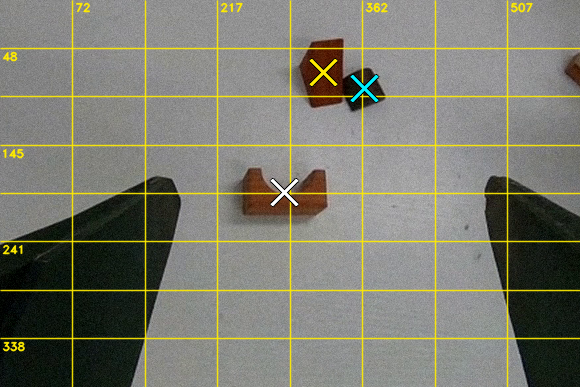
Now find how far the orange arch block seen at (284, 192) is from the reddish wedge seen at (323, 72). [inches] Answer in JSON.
{"answer_in": 4}

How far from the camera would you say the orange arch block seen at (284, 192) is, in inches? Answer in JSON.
{"answer_in": 16}

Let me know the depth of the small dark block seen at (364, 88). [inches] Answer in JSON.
{"answer_in": 18}

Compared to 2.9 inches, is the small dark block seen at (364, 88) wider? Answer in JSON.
{"answer": false}

